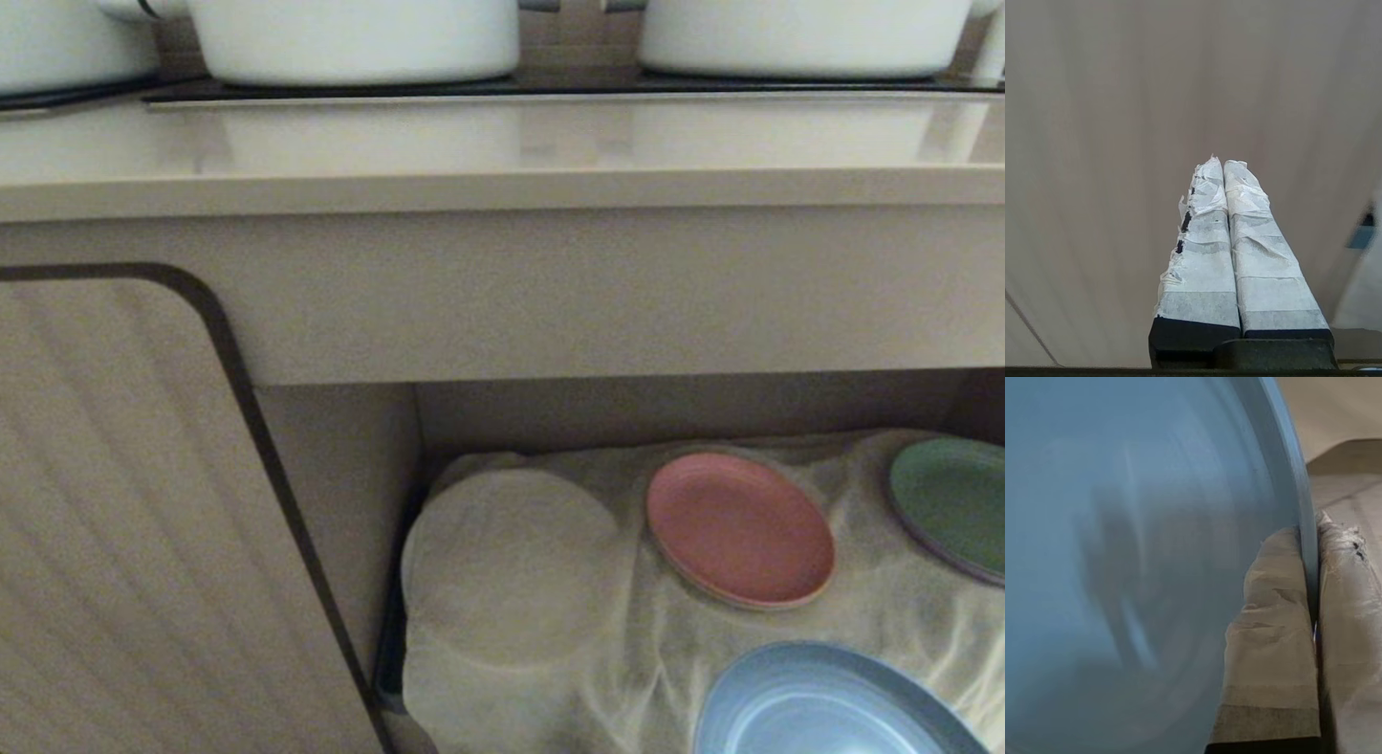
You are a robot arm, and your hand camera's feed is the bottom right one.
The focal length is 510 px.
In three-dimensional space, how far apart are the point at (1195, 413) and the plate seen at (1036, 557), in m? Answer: 0.079 m
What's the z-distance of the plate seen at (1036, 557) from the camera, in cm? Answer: 18.7 cm
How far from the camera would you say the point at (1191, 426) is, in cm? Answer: 14.9 cm
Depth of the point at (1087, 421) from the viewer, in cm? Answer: 16.6 cm
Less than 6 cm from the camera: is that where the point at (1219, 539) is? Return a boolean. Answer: false
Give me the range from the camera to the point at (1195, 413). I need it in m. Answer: 0.147 m
